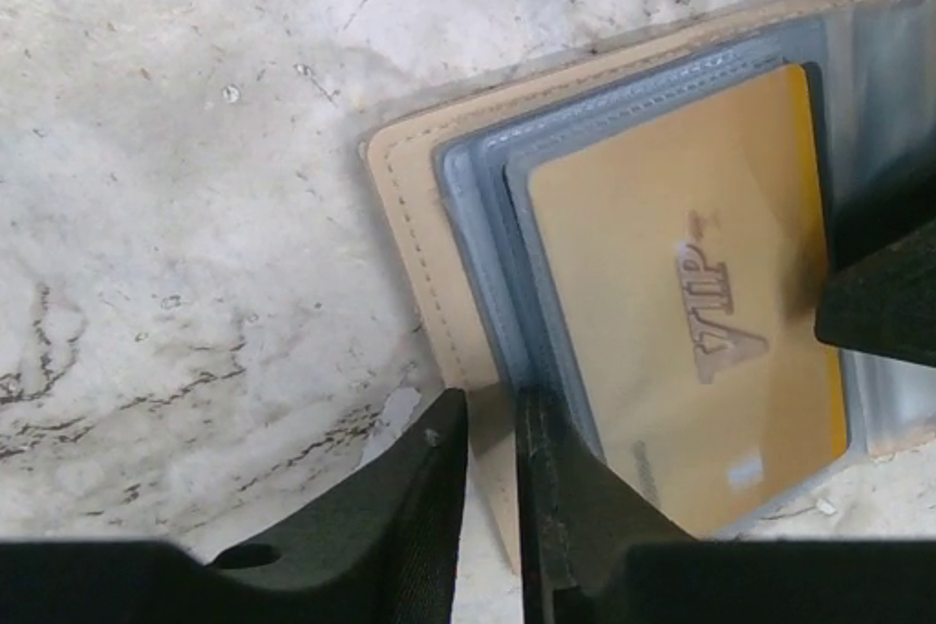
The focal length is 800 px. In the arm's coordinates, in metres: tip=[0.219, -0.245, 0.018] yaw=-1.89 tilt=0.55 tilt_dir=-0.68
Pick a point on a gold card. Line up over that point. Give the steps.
Gold card: at (677, 209)
Spot straight below the gripper: (489, 393)
Gap right in the picture ≈ 0.032 m
Gap up in the picture ≈ 0.037 m
Picture right, in the arm's axes = (cos(yaw), sin(yaw)) = (cos(-1.89), sin(-1.89)) = (-0.314, -0.949)
Picture up, in the arm's axes = (-sin(yaw), cos(yaw)) = (0.949, -0.314)
Move = gap right × picture right + gap up × picture up = 0.032 × (-0.314, -0.949) + 0.037 × (0.949, -0.314) = (0.025, -0.042) m
Target = tip + move = (0.219, -0.245) + (0.025, -0.042) = (0.244, -0.287) m
Distance to move = √(0.025² + (-0.042)²) = 0.049 m
Lined up before the move (within 0.02 m)? 0.049 ≥ 0.02, so no
